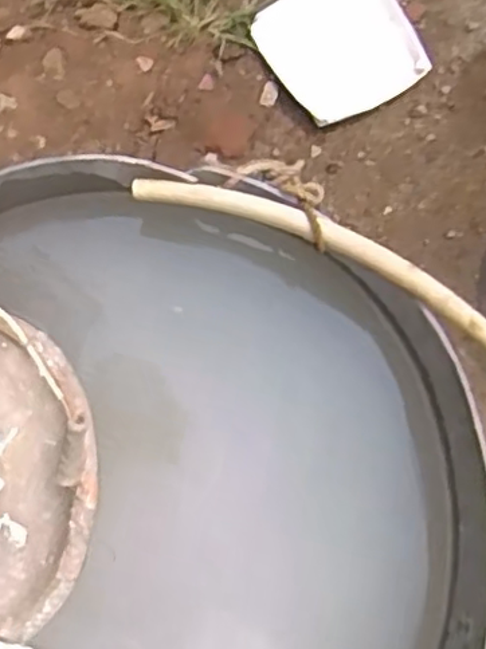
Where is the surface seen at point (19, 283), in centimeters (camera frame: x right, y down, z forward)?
(-23.4, -4.4, 78.6)

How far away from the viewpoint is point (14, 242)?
2.586 feet

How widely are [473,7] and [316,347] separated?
2.157 ft

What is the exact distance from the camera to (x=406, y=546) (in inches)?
27.75

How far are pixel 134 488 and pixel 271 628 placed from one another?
0.17m

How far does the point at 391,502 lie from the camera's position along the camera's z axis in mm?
722

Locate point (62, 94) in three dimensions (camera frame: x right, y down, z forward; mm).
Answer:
(-265, -338, 1076)

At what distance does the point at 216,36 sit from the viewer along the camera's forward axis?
1.07 metres

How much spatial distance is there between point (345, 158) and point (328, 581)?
0.60 metres

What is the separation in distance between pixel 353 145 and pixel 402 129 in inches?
2.94

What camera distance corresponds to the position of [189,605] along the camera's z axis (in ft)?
2.28

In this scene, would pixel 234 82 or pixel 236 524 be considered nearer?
pixel 236 524

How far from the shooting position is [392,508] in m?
0.72

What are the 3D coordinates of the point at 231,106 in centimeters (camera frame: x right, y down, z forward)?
(-1.7, -31.6, 108.3)

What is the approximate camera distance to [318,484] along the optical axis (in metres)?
0.74

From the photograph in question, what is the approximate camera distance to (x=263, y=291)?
80.0cm

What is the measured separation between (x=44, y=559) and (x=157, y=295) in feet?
0.90

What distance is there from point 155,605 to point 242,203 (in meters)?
0.35

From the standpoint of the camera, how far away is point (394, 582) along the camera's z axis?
0.69 metres
